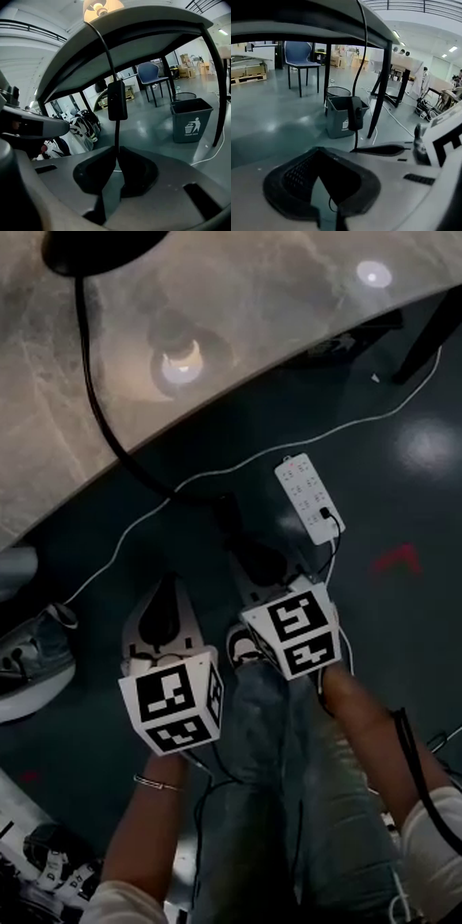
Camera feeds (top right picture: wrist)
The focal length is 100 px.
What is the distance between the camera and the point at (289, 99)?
1025 mm

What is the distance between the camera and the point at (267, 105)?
818 mm

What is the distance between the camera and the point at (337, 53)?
3543 mm

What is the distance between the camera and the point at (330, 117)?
674 mm

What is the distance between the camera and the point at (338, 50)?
3574 mm

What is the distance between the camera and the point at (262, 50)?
1450 mm

